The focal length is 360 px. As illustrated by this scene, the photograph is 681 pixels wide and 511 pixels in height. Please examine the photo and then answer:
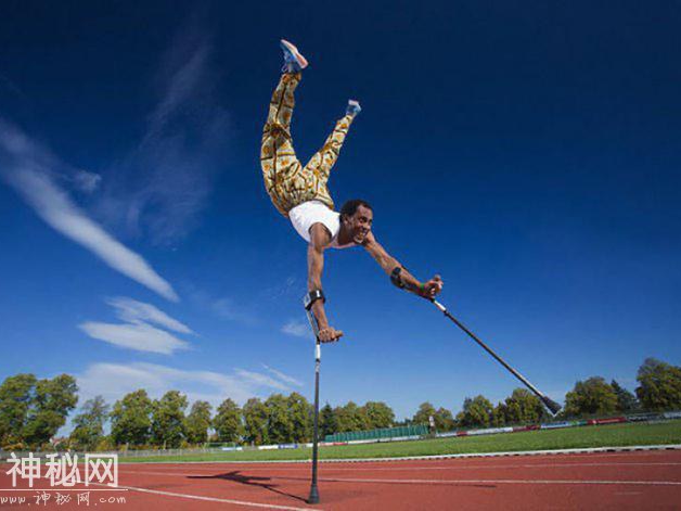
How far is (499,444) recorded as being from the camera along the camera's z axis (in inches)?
696

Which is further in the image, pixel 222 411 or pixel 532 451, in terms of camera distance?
pixel 222 411

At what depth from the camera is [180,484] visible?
745cm

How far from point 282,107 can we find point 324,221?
163cm

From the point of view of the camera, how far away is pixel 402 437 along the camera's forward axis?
5215 cm

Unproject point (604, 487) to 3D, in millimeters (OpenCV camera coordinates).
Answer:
(3085, 2703, 4271)

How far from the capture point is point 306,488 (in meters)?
5.81

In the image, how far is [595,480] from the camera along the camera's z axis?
16.2 feet

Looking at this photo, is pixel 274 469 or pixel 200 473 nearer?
pixel 200 473

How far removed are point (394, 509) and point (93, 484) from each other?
739 centimetres

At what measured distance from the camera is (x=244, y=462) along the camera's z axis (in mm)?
20226

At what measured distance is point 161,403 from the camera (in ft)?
202

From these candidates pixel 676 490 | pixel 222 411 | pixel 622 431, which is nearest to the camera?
pixel 676 490

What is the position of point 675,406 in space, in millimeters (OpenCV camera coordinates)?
(56161, 25181, 61377)

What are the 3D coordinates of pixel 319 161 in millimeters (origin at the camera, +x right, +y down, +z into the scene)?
(-295, -1317, 5031)

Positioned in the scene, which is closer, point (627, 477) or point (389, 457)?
point (627, 477)

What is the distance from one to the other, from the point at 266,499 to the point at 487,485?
9.98 feet

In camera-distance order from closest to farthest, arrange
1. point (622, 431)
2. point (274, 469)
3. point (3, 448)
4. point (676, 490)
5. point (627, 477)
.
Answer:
point (676, 490) < point (627, 477) < point (274, 469) < point (622, 431) < point (3, 448)

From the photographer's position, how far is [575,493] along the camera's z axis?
405 centimetres

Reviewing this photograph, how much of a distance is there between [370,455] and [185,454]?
1712 inches

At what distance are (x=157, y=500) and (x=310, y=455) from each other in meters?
20.7

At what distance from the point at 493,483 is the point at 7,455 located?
51255 mm

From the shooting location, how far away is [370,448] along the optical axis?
27.2 metres
